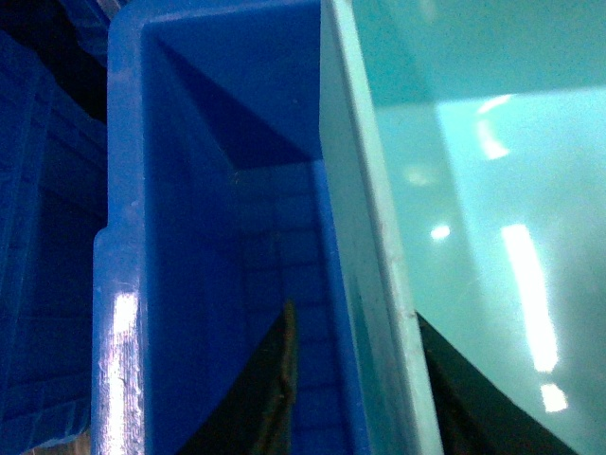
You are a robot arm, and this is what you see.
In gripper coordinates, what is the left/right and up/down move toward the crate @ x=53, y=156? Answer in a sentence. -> It's 268 millimetres to the left and 58 millimetres down in the gripper's frame.
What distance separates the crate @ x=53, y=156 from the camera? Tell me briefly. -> That's 387 millimetres.
